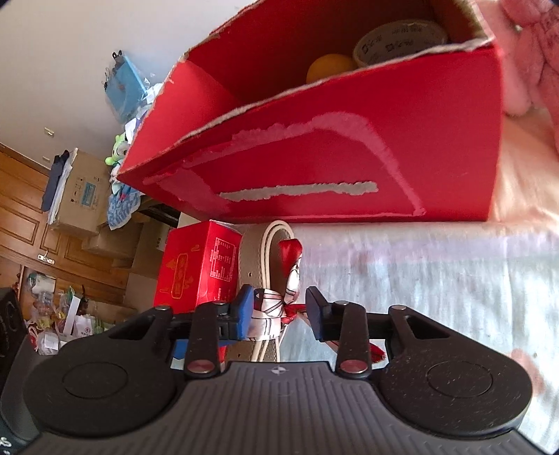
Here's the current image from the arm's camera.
Q1. What's the distance to point (194,68) from the camera position? Roughly is fine.
A1. Point (194,68) has a depth from the camera of 278 millimeters.

Q2. What's the distance to point (406,123) from the camera position? Roughly is fine.
A2. Point (406,123) has a depth from the camera of 83 millimeters.

Q3. What's the distance to point (362,122) from the camera position? Roughly is fine.
A3. Point (362,122) has a depth from the camera of 89 millimeters.

Q4. What's the distance to point (321,101) from the camera position? Roughly is fine.
A4. Point (321,101) has a depth from the camera of 84 millimeters.

Q5. What's the distance to point (85,86) from the camera position? Roughly is fine.
A5. Point (85,86) has a depth from the camera of 747 millimeters.

Q6. What's the distance to point (297,56) from the camera position? Roughly is fine.
A6. Point (297,56) has a depth from the camera of 246 millimeters.

Q7. Give me the range from the camera to point (441,177). Roughly is fine.
A7. Point (441,177) has a depth from the camera of 107 millimeters.

